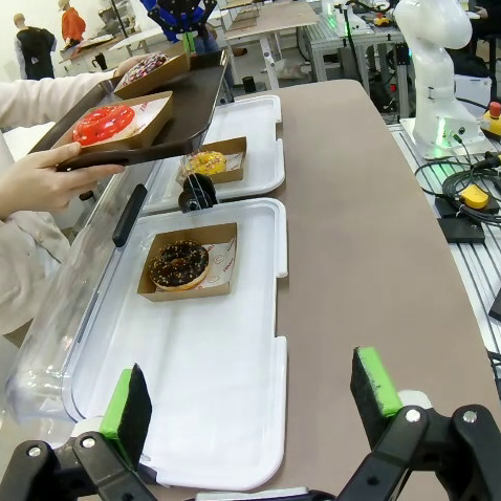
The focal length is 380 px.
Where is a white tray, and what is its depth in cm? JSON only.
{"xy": [253, 117], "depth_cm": 91.4}
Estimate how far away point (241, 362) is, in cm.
44.5
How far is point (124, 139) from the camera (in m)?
0.444
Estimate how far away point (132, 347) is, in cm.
50.7
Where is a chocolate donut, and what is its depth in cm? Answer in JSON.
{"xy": [178, 267], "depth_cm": 55.8}
